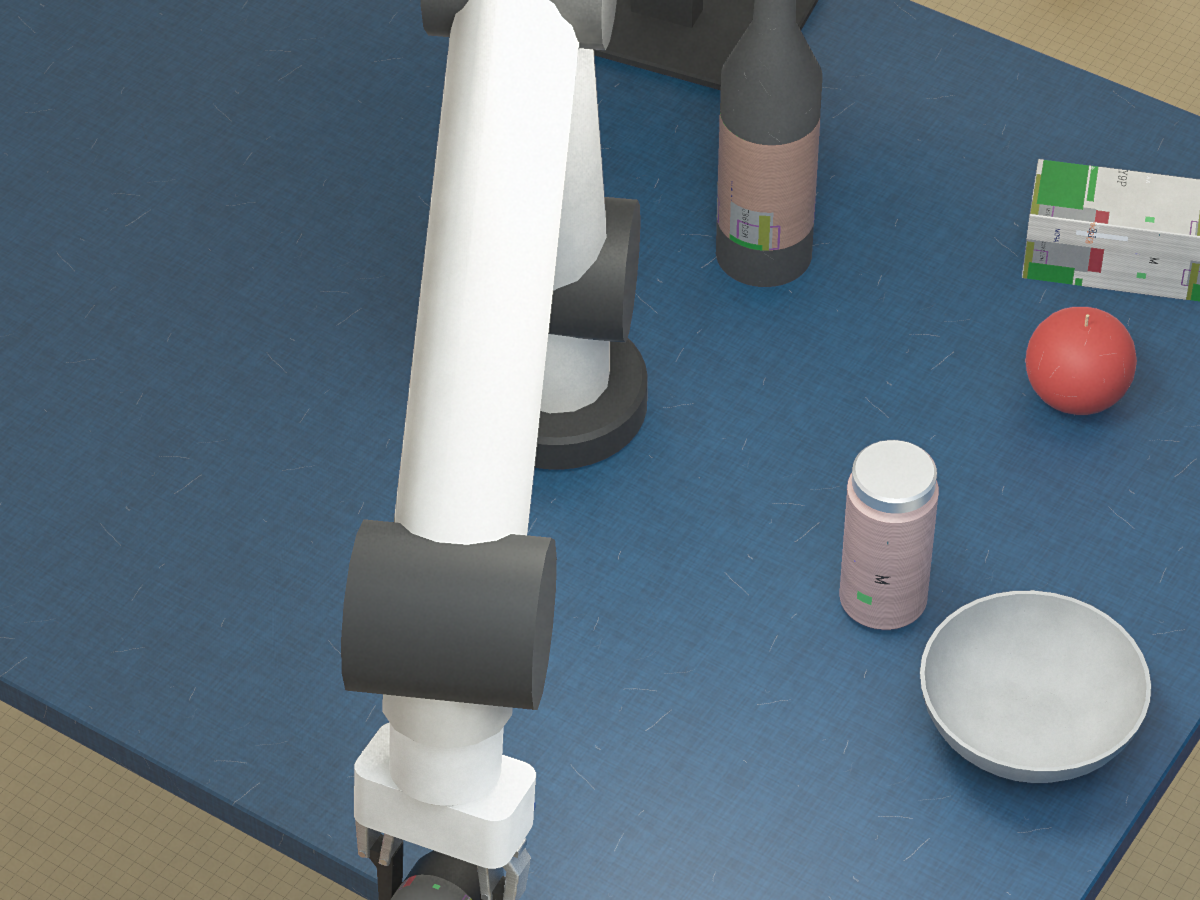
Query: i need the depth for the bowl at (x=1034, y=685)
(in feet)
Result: About 7.9 ft
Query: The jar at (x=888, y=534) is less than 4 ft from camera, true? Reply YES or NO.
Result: NO
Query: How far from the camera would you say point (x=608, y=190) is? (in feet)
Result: About 9.1 ft
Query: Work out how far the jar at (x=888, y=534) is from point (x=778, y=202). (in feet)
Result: About 1.2 ft
